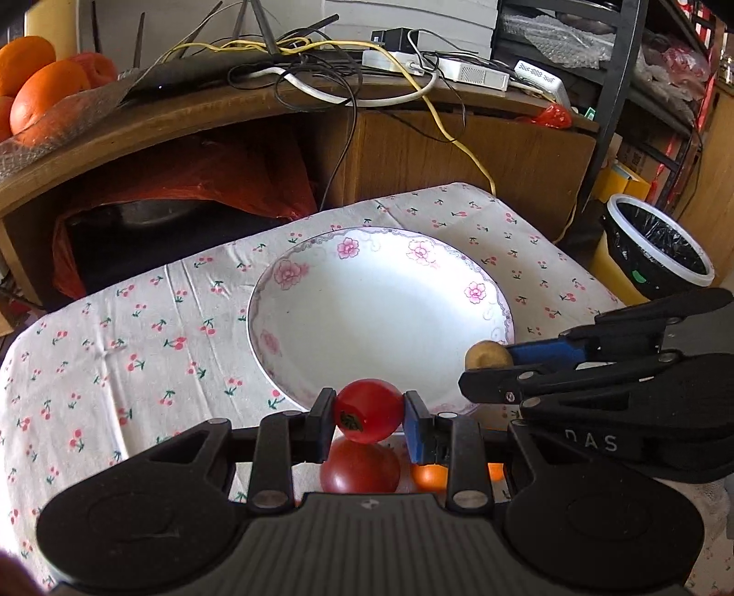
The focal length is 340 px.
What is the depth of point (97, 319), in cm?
22.1
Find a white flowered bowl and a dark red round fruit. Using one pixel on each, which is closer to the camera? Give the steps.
White flowered bowl: at (391, 305), depth ≈ 26.0 cm
Dark red round fruit: at (360, 468), depth ≈ 14.9 cm
Depths: 14.9 < 26.0
Closer to the camera: dark red round fruit
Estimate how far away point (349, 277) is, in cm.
27.2
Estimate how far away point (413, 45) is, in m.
0.34
